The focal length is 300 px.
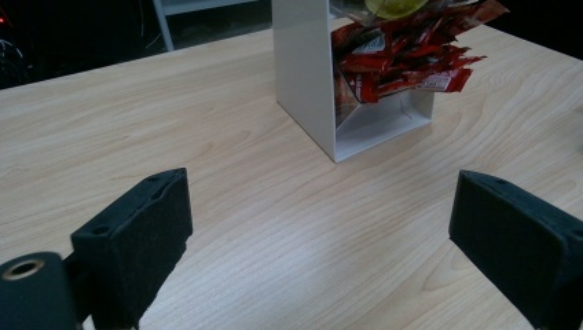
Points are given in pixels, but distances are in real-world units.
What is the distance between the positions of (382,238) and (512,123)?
239 mm

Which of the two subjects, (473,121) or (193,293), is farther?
(473,121)

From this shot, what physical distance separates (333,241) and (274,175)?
8.6 centimetres

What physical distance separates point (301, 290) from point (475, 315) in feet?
0.39

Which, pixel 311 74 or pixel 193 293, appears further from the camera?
pixel 311 74

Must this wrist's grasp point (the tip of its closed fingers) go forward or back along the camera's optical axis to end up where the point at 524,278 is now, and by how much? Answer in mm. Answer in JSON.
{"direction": "back", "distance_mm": 46}

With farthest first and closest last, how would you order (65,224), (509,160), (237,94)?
(237,94) → (509,160) → (65,224)

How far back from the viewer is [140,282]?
0.221ft

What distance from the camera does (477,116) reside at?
0.35 meters

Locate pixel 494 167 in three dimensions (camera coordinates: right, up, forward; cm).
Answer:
(20.2, -0.2, 29.6)

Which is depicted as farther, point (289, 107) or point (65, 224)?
point (289, 107)

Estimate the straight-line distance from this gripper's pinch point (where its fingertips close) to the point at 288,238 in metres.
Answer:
0.14

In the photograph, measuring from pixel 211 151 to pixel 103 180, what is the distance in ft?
0.33

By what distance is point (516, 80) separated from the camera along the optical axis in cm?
41.3

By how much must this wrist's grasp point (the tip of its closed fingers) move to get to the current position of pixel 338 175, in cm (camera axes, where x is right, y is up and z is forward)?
(3.6, -0.2, 17.3)

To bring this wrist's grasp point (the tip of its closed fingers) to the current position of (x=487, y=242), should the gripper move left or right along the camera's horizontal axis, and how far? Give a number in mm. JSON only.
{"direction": "right", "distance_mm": 42}

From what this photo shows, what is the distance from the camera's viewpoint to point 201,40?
6.233ft

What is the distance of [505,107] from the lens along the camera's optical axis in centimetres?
36.7

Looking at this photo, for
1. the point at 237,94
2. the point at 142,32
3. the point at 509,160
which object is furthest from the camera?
the point at 142,32

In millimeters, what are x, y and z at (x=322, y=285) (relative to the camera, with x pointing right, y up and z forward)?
(22, -86, 213)

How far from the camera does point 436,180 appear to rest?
0.928 feet

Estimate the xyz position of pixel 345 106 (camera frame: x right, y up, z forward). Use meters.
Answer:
(0.047, 0.051, 0.258)

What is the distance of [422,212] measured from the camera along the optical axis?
10.12 inches

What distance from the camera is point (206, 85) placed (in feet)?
1.30

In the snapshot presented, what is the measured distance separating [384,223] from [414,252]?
0.03 m

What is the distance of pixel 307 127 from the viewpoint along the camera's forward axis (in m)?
0.32

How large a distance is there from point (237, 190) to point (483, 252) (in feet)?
0.71
